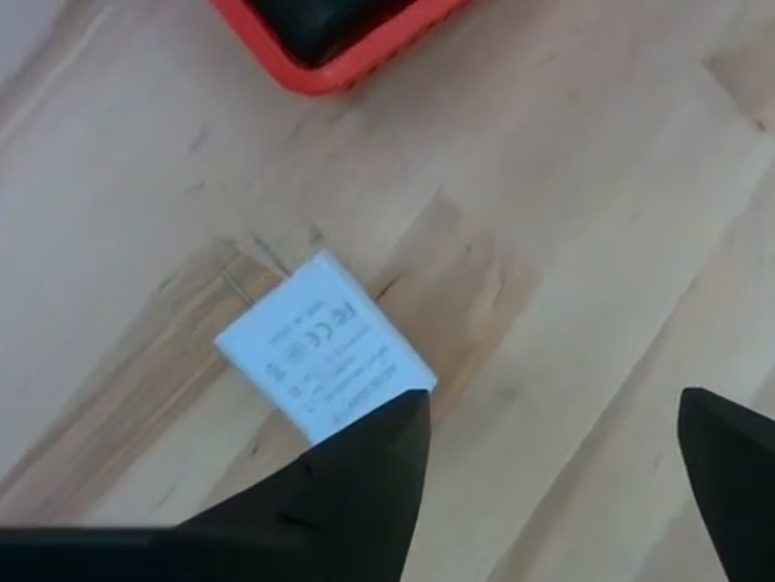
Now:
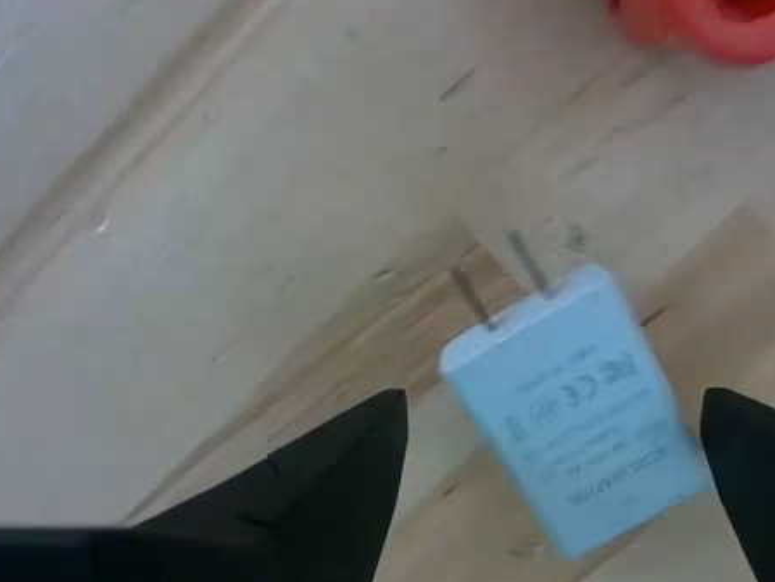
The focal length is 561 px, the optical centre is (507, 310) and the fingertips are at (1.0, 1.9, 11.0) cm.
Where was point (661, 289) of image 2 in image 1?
[389, 265]
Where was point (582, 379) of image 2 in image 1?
[319, 325]
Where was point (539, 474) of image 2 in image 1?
[301, 404]
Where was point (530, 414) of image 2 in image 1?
[284, 358]
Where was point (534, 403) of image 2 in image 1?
[285, 349]
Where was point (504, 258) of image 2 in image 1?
[262, 259]
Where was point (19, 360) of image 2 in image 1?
out of view
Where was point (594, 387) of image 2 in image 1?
[330, 330]
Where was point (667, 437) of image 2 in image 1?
[393, 357]
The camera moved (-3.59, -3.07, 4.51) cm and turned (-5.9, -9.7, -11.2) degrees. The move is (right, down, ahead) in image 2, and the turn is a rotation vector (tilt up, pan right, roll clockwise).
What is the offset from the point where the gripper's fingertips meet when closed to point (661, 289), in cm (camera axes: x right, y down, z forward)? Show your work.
Same point in image 1: (389, 265)
Lens distortion: small
Without the rotation = (389, 265) rotated by (5.9, 9.7, 11.2) degrees = (501, 195)
Disparity in x = 501 − 661 = -160 px
Pixels from centre = 501 − 507 = -6 px
Depth = (focal length × move right − pixels from centre × move ahead) / disparity = (561 × (-3.59) − (-6) × 4.51) / (-160) = (-2013.99 − (-27.06)) / (-160) = -1986.93 / (-160) = 12.4 cm
Right of the camera = (x − centre x) × depth / focal length = (661 − 507) × 12.4 / 561 = 3.4 cm
Down from the camera = (y − centre y) × depth / focal length = (289 − 310) × 12.4 / 561 = -0.5 cm
From the fingertips = (right, down, depth) − fingertips = (3.4, -0.5, 12.4) − (1.0, 1.9, 11.0) = (2.4, -2.4, 1.4) cm
Between the fingers? no
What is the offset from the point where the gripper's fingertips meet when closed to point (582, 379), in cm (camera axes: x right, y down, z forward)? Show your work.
Same point in image 1: (319, 325)
Lens distortion: small
Without the rotation = (319, 325) rotated by (5.9, 9.7, 11.2) degrees = (425, 241)
Disparity in x = 425 − 582 = -157 px
Pixels from centre = 425 − 507 = -82 px
Depth = (focal length × move right − pixels from centre × move ahead) / disparity = (561 × (-3.59) − (-82) × 4.51) / (-157) = (-2013.99 − (-369.82)) / (-157) = -1644.17 / (-157) = 10.5 cm
Right of the camera = (x − centre x) × depth / focal length = (582 − 507) × 10.5 / 561 = 1.4 cm
Down from the camera = (y − centre y) × depth / focal length = (379 − 310) × 10.5 / 561 = 1.3 cm
From the fingertips = (right, down, depth) − fingertips = (1.4, 1.3, 10.5) − (1.0, 1.9, 11.0) = (0.4, -0.6, -0.5) cm
Between the fingers? yes
